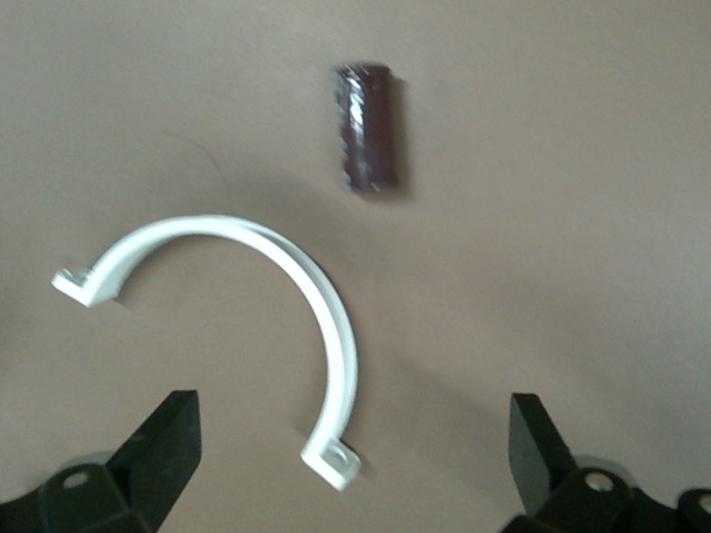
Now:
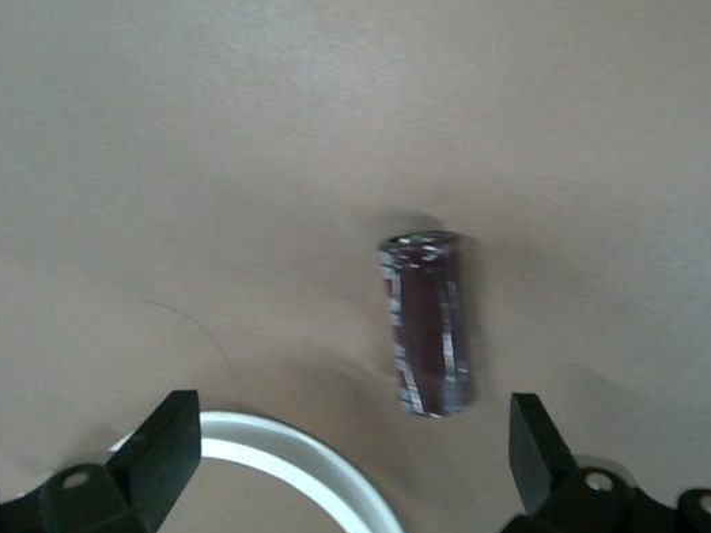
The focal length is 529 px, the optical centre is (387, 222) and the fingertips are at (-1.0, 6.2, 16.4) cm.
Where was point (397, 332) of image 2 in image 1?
[341, 132]
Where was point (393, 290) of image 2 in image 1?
[340, 100]
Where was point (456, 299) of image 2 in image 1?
[383, 108]
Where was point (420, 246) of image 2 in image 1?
[360, 68]
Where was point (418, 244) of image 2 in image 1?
[359, 68]
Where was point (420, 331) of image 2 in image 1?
[356, 129]
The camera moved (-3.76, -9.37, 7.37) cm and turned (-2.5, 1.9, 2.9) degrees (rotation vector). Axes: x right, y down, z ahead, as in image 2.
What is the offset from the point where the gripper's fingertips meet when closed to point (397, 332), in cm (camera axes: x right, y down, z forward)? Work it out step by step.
Same point in image 1: (341, 132)
Lens distortion: small
Corrected for the turn = (341, 132) rotated by (2.5, -1.9, -2.9) degrees = (318, 111)
Shift in y = 111 - 332 = -221 px
Pixels from centre = 111 - 222 = -111 px
Depth = (focal length * move down - pixels from centre * move ahead) / shift = (529 * (-9.37) - (-111) * 7.37) / (-221) = (-4956.73 - (-818.07)) / (-221) = -4138.66 / (-221) = 18.7 cm
Right of the camera = (x - centre x) * depth / focal length = (397 - 387) * 18.7 / 529 = 0.4 cm
Down from the camera = (y - centre y) * depth / focal length = (332 - 222) * 18.7 / 529 = 3.9 cm
Offset = (right, down, depth) - fingertips = (0.4, 3.9, 18.7) - (-1.0, 6.2, 16.4) = (1.4, -2.3, 2.3) cm
Would closing now pinch that exact spot? no
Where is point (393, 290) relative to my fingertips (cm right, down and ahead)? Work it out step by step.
Same point in image 1: (340, 100)
Lens distortion: small
Corrected for the turn = (340, 100) rotated by (2.5, -1.9, -2.9) degrees = (315, 78)
Shift in y = 78 - 290 = -212 px
Pixels from centre = 78 - 222 = -144 px
Depth = (focal length * move down - pixels from centre * move ahead) / shift = (529 * (-9.37) - (-144) * 7.37) / (-212) = (-4956.73 - (-1061.28)) / (-212) = -3895.45 / (-212) = 18.4 cm
Right of the camera = (x - centre x) * depth / focal length = (393 - 387) * 18.4 / 529 = 0.2 cm
Down from the camera = (y - centre y) * depth / focal length = (290 - 222) * 18.4 / 529 = 2.4 cm
Offset = (right, down, depth) - fingertips = (0.2, 2.4, 18.4) - (-1.0, 6.2, 16.4) = (1.2, -3.8, 2.0) cm
Would closing now pinch that exact spot? no
